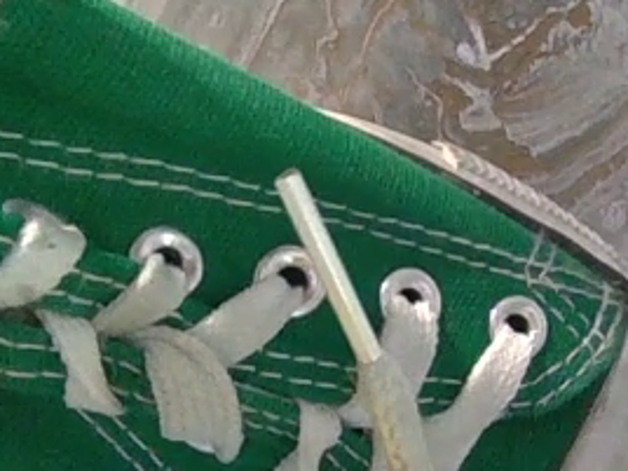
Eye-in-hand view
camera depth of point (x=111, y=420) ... 5.0 inches
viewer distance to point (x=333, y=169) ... 4.9 inches
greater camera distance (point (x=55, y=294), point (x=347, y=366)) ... Point (x=347, y=366)
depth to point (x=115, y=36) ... 4.4 inches
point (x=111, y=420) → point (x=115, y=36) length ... 2.0 inches
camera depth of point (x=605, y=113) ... 7.1 inches
